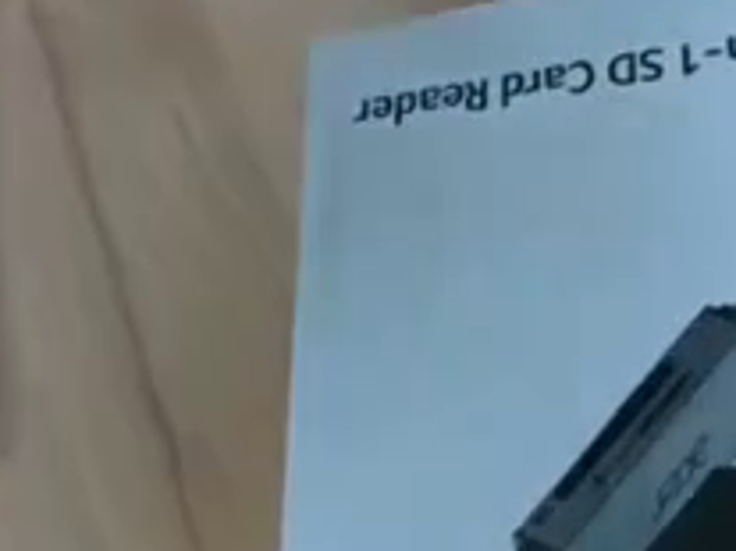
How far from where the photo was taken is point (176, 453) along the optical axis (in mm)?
157

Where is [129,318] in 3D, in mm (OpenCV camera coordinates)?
(-31, 6, 167)

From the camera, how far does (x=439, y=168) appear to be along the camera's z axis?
0.149m

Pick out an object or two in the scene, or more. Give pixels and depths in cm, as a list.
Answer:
- flat white packet (673, 350): 12.7 cm

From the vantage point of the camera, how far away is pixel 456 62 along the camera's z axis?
154 mm

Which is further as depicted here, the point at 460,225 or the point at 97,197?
the point at 97,197

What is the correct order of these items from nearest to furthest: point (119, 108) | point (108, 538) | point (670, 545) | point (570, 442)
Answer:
point (670, 545) < point (570, 442) < point (108, 538) < point (119, 108)

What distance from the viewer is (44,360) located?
6.74 inches

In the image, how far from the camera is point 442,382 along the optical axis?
0.139 m

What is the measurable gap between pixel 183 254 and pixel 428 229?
3.8cm

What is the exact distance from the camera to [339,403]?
0.145 metres

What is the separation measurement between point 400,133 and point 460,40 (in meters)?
0.015

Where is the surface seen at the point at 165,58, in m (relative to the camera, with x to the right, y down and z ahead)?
(-0.028, -0.031, 0.179)

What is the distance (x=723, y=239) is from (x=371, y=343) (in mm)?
45

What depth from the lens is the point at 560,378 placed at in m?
0.132

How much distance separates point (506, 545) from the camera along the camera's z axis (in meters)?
0.129

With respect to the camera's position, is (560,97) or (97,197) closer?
(560,97)
